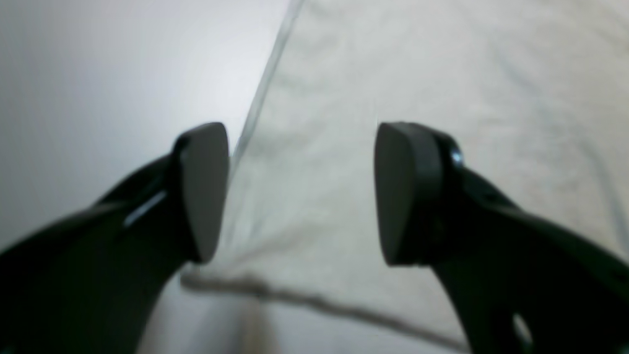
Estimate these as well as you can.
At what distance from the camera does point 624,44 appear?
1. 1.636 m 2. 1.048 m 3. 0.672 m 4. 0.430 m
4
Is point 619,43 farther from the camera than point 264,249, or is it the other way around?
1. point 264,249 2. point 619,43
2
Distance of point 279,88 from the lens?
1. 0.078 m 2. 0.044 m 3. 0.246 m 4. 0.138 m
3
Work out how far point 595,56 is from the camera's viewpoint.
1. 0.401 m 2. 0.182 m
1
Give the depth of point 366,296 relative to the camera.
1. 0.156 m 2. 0.318 m 3. 0.223 m 4. 0.455 m
3
Camera distance of point 302,285?
1. 0.210 m 2. 0.489 m 3. 0.321 m
1
How far apart are point 624,44 and point 595,56 in real space, point to point?
1. 0.361 m 2. 0.127 m 3. 0.214 m 4. 0.075 m
4
